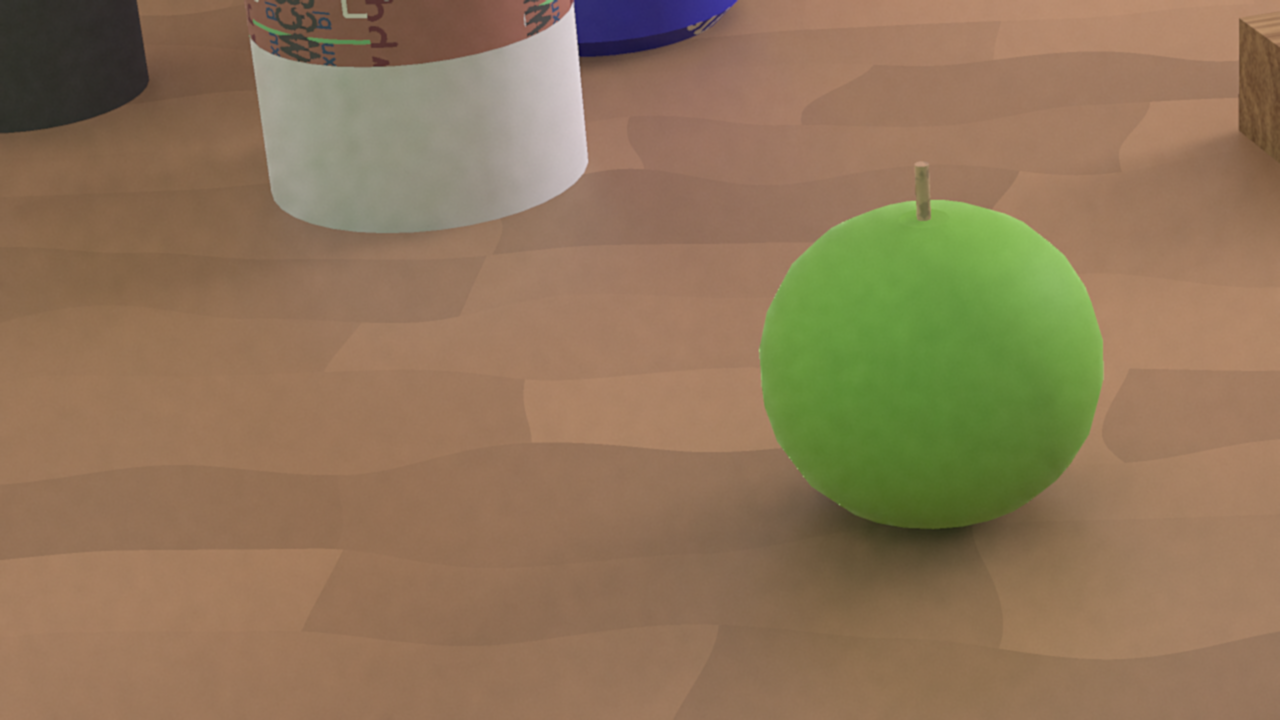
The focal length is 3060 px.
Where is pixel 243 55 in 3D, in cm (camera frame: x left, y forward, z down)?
(10.7, 82.3, -8.2)

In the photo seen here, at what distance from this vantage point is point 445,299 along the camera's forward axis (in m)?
0.660

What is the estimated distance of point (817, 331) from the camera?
1.718 ft

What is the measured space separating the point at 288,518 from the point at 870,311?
0.123 metres

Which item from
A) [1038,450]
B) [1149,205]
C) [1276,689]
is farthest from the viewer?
[1149,205]

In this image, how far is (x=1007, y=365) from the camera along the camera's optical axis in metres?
0.516

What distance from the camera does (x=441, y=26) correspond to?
0.678 metres

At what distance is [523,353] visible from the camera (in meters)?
0.631

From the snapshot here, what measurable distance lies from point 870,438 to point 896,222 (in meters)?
0.040

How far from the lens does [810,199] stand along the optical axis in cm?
69.6

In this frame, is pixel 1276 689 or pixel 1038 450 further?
pixel 1038 450

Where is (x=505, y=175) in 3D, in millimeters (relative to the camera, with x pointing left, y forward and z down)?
(31, 698, -42)

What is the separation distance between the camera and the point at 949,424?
51.6cm

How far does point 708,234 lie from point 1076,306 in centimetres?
16.6

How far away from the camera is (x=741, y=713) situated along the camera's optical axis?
1.626ft

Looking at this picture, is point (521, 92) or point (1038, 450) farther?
point (521, 92)

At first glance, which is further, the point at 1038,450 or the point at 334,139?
the point at 334,139

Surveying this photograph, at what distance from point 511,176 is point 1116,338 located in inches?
6.12

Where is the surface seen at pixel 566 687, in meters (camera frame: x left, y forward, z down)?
(0.012, 0.508, 0.054)

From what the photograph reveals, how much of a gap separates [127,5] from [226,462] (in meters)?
0.231

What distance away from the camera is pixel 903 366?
515 millimetres

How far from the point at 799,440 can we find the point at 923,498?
0.024 meters

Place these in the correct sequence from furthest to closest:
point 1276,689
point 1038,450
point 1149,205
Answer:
point 1149,205 > point 1038,450 > point 1276,689
